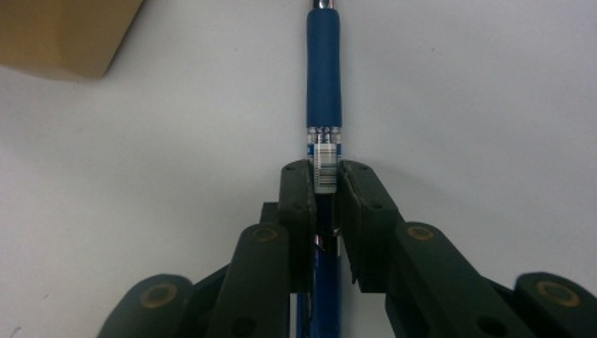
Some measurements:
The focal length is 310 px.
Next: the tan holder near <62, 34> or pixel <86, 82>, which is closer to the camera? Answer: the tan holder near <62, 34>
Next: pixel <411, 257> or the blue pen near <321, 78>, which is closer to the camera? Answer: pixel <411, 257>
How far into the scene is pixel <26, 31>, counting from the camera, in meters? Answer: 0.076 m
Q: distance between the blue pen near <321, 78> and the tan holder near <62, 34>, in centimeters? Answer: 7.3 cm
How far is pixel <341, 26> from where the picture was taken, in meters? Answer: 0.107 m
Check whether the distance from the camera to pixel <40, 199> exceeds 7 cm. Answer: yes
